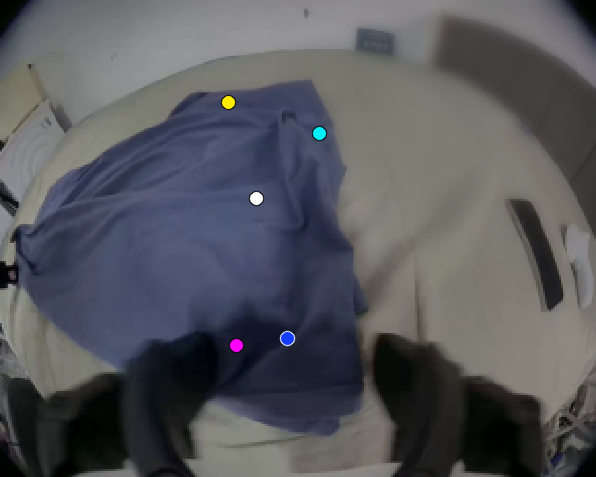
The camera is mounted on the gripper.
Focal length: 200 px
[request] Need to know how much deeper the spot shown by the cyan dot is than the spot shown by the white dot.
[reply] I'd say 3.7 cm.
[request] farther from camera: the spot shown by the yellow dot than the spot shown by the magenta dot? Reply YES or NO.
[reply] YES
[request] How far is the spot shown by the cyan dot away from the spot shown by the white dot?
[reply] About 12.5 cm apart.
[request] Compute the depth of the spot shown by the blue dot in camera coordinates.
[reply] Close to 13.8 cm.
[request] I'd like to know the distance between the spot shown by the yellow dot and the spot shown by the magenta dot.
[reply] Roughly 37.9 cm.
